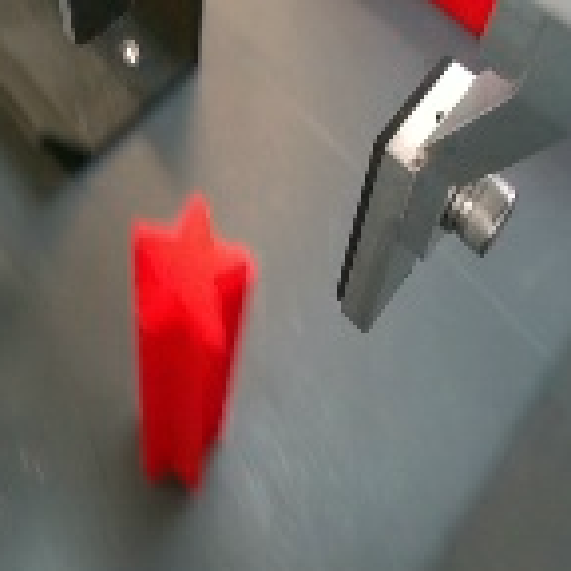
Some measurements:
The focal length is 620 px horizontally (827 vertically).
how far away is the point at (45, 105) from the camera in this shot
Around 0.293 m.

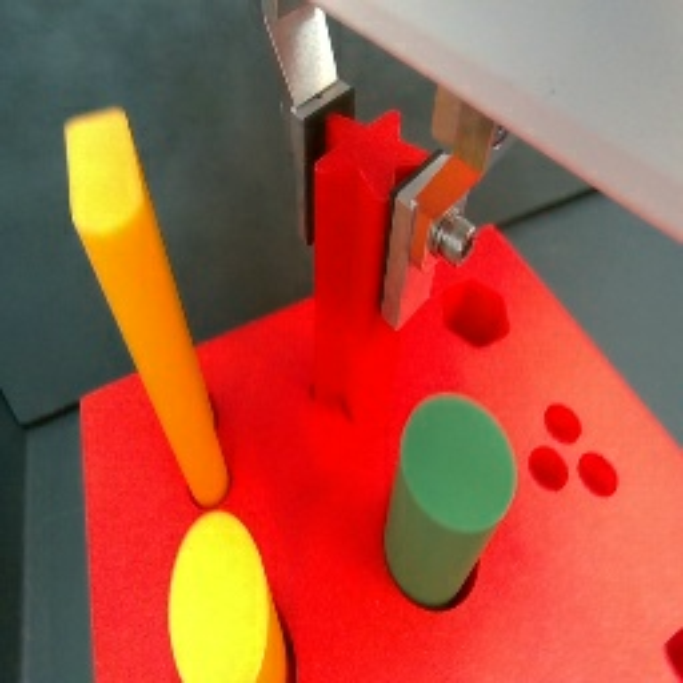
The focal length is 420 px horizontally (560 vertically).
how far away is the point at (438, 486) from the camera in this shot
Around 0.113 m.

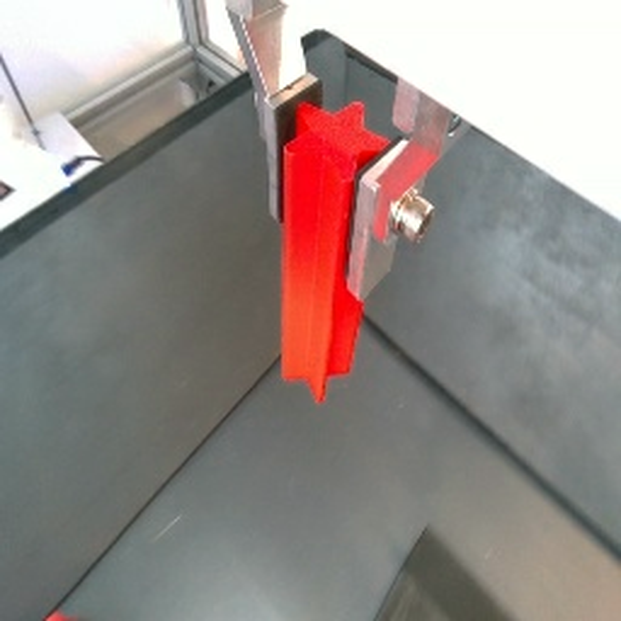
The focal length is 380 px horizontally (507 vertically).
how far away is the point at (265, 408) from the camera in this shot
Around 0.424 m.

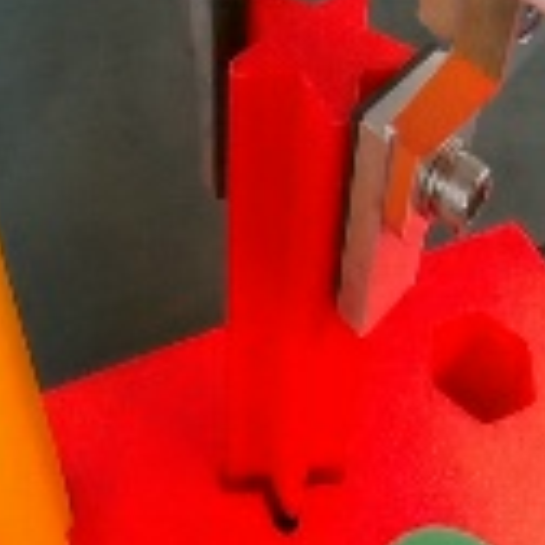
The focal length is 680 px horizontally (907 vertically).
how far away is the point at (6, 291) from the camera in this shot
Around 0.123 m.

